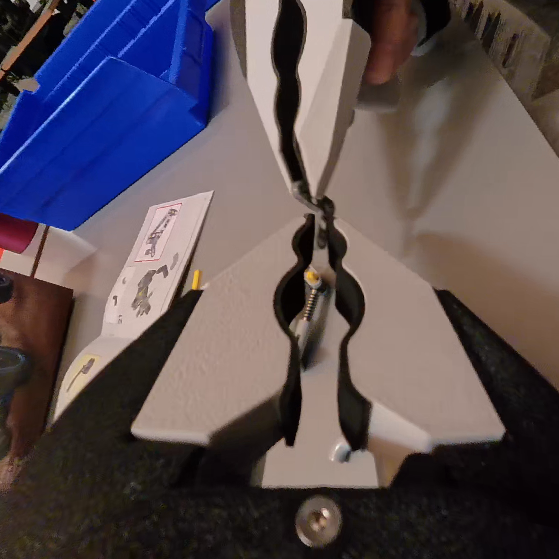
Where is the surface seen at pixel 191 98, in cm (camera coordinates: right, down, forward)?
(-7.8, -17.0, 35.8)

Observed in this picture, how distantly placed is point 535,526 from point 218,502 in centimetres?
4.2

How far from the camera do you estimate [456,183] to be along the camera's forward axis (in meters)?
0.185

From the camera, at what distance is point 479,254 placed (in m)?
0.165

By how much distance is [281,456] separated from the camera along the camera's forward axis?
20.1 centimetres

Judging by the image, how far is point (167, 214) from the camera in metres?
0.378

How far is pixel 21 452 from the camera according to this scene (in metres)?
0.359

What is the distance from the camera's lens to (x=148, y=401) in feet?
0.243

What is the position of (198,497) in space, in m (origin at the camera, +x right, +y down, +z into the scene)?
(-0.010, 0.030, 0.055)

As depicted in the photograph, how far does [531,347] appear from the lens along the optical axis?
14.0 cm

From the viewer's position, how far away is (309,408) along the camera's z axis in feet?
0.654

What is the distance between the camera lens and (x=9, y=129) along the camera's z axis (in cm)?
53.0

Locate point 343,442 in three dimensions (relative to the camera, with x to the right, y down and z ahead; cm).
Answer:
(3.1, 7.3, 17.4)
